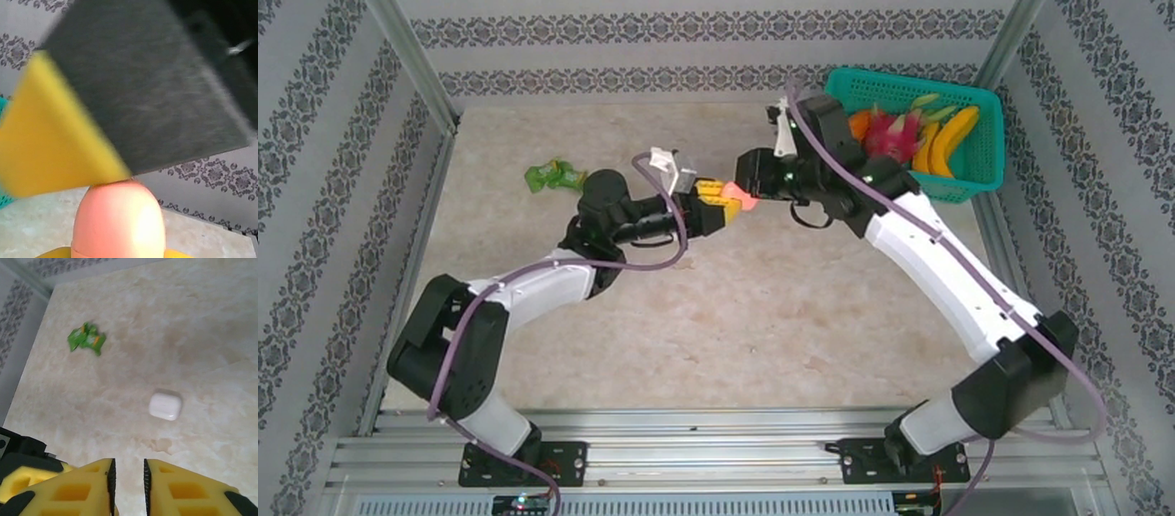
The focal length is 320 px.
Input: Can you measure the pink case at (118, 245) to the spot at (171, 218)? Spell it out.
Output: Fifty-seven centimetres.
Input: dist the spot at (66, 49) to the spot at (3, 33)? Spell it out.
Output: Sixty-eight centimetres.
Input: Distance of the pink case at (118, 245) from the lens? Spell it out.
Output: Six centimetres.
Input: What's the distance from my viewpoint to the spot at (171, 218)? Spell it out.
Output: Sixty-one centimetres.
